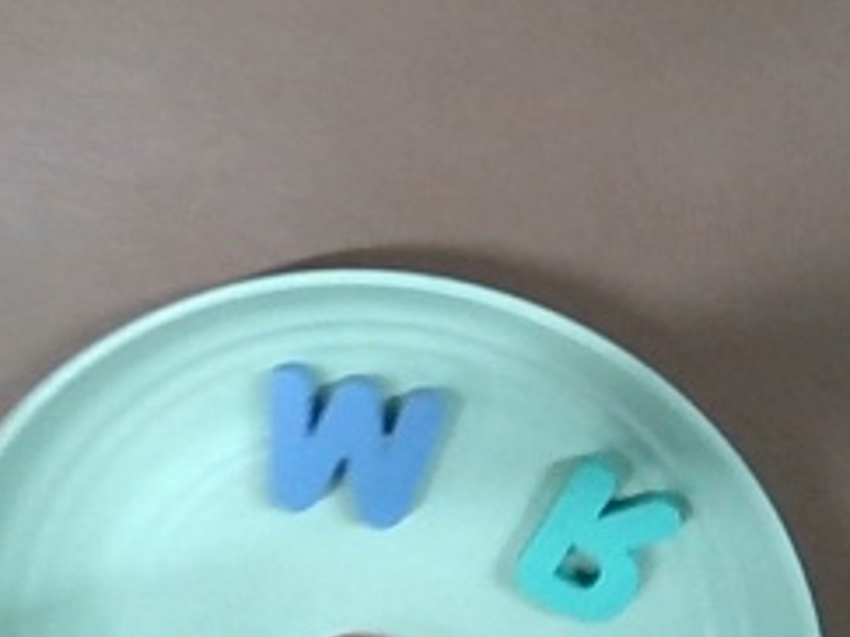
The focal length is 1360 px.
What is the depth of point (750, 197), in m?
0.293
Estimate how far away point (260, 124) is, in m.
0.296
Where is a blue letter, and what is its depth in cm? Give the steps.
Location: (334, 435)
Opposite edges: (274, 434), (429, 463)
Size in the image = √((429 - 274)² + (463 - 434)²) = 158 px
Physical size ≈ 3.5 cm
Distance = focal length · physical size / size in the image = 1360 · 3.5 / 158 = 30.1 cm
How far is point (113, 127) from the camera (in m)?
0.299
